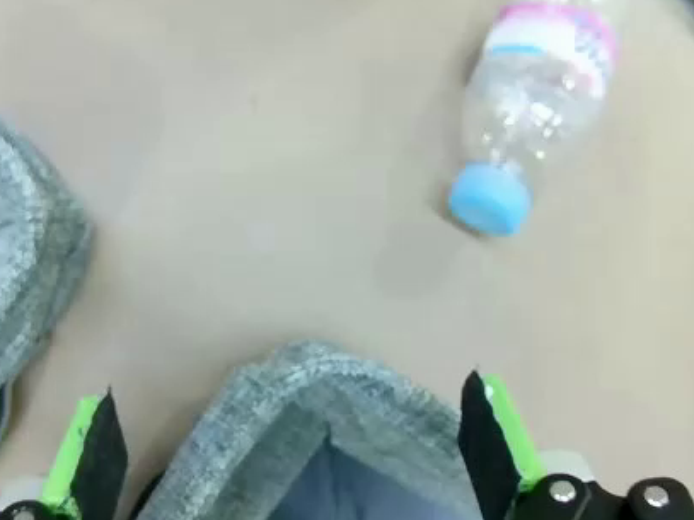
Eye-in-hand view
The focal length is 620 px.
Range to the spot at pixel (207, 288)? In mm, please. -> 242 millimetres.
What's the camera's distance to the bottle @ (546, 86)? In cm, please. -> 23.9 centimetres.
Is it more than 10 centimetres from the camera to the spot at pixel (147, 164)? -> Yes.
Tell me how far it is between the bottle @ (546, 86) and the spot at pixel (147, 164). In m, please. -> 0.166 metres.
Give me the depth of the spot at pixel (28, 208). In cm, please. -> 15.5 centimetres.
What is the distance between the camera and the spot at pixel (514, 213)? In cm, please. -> 24.0 centimetres.
